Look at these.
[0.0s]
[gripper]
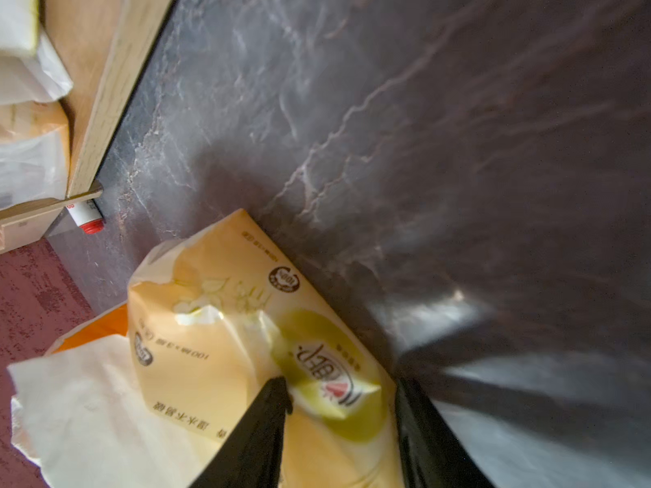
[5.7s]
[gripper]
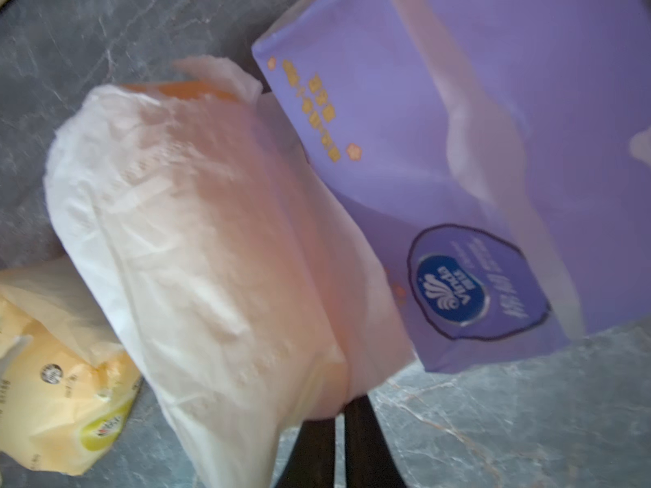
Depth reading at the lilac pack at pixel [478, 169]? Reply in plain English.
Looks like 7.6 cm.
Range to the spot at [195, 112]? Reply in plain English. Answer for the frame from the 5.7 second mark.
It's 9.0 cm away.
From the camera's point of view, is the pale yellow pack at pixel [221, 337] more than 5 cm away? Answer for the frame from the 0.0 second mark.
yes
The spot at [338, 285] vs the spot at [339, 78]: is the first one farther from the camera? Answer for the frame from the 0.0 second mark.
yes
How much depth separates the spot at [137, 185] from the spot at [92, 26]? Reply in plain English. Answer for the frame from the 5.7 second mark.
9.8 cm behind.
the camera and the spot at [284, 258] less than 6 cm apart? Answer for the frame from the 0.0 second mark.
no
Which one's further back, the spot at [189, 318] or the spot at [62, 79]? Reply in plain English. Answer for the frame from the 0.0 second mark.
That would be the spot at [62, 79].
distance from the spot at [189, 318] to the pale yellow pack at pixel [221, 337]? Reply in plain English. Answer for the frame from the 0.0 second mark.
approx 1.1 cm
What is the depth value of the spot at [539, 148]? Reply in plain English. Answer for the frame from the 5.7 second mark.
7.2 cm or so.
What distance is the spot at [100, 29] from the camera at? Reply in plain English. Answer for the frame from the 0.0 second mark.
Maybe 8.4 cm.
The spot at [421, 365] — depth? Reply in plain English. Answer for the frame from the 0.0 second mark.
9.1 cm.
